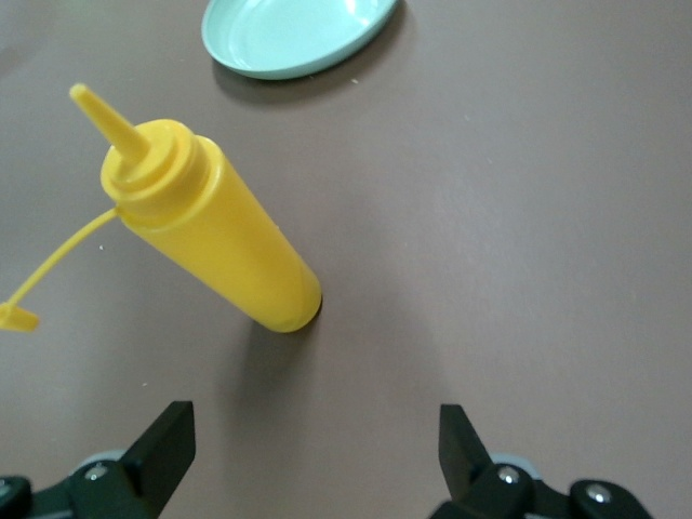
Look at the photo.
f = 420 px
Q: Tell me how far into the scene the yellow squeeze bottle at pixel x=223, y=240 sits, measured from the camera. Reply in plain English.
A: The camera sees the yellow squeeze bottle at pixel x=223, y=240 at a depth of 6.7 inches.
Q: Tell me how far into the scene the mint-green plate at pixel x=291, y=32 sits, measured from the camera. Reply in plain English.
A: The camera sees the mint-green plate at pixel x=291, y=32 at a depth of 15.7 inches.
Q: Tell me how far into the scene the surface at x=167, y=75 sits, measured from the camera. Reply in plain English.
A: The camera sees the surface at x=167, y=75 at a depth of 17.0 inches.
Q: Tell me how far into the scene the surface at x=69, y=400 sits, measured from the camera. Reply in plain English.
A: The camera sees the surface at x=69, y=400 at a depth of 11.3 inches.
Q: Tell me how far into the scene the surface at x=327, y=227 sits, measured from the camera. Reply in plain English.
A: The camera sees the surface at x=327, y=227 at a depth of 11.7 inches.
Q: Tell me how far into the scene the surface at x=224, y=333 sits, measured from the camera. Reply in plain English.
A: The camera sees the surface at x=224, y=333 at a depth of 11.0 inches.
